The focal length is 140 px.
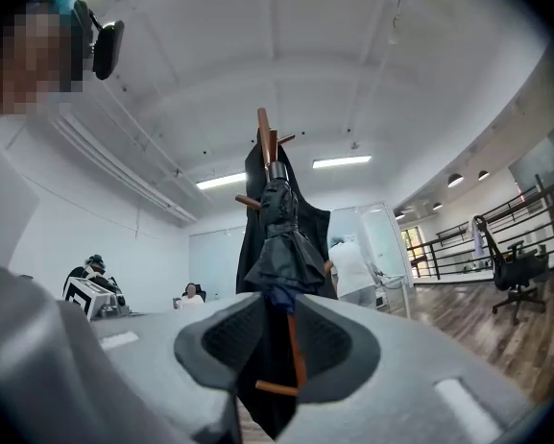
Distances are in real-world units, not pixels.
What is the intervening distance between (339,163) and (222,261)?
3.350 m

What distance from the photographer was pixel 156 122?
6.212ft

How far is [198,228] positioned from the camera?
3.607 meters

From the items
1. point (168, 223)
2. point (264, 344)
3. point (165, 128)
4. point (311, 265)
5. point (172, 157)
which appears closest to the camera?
point (311, 265)

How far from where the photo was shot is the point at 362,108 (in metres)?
2.371

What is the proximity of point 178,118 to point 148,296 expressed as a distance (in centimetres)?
335.2

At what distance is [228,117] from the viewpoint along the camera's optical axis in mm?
2303

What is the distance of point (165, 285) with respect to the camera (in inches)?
99.02

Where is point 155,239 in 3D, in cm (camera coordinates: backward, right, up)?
(-259.7, -266.1, -38.3)

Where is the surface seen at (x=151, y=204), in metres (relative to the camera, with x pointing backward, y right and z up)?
(-2.670, -2.857, 0.414)

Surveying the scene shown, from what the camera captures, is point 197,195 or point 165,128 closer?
point 165,128

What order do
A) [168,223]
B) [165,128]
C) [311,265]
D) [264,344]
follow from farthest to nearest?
[168,223] → [165,128] → [264,344] → [311,265]

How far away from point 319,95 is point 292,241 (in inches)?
124.10

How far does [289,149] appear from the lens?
3282 millimetres

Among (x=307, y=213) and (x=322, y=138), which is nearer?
(x=307, y=213)

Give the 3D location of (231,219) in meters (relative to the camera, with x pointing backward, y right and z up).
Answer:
(-3.613, -1.155, 0.063)

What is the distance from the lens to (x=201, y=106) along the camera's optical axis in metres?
1.947

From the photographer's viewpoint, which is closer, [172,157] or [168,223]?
[172,157]

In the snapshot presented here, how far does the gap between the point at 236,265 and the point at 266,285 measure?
3.271 metres

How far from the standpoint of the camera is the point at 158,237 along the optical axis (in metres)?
2.730

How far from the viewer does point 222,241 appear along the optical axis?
3431mm

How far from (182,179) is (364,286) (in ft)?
12.456

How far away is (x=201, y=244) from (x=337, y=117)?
439.5 cm
